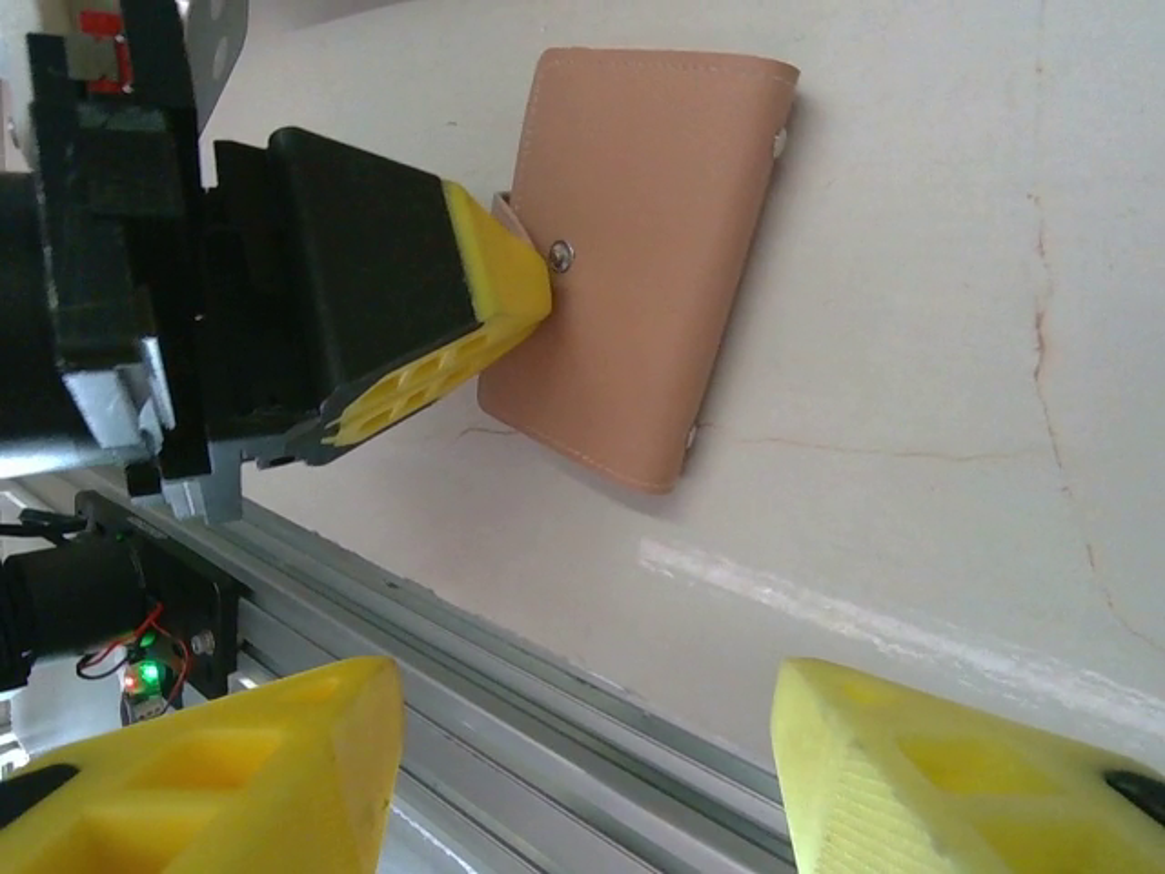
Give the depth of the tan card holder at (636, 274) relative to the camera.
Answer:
Depth: 18 cm.
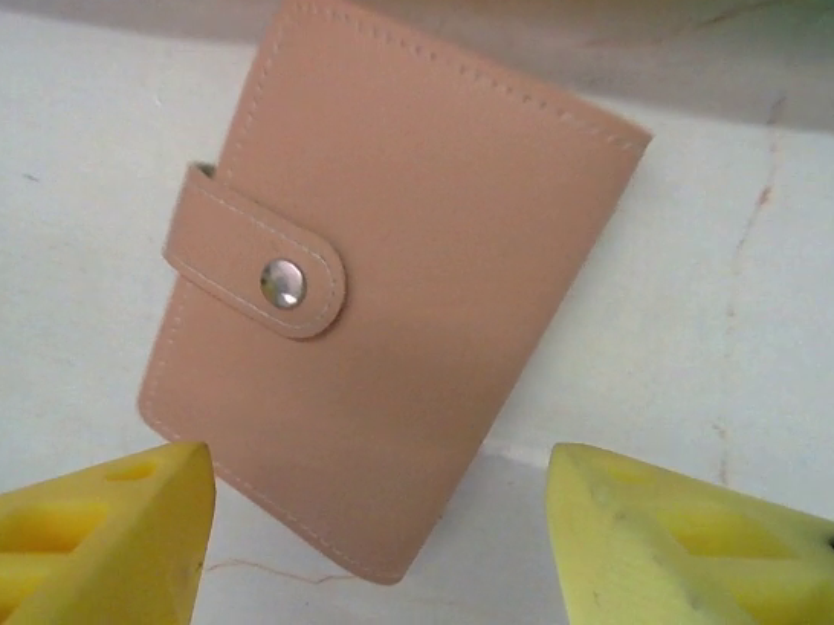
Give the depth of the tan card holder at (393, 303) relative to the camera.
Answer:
Depth: 11 cm.
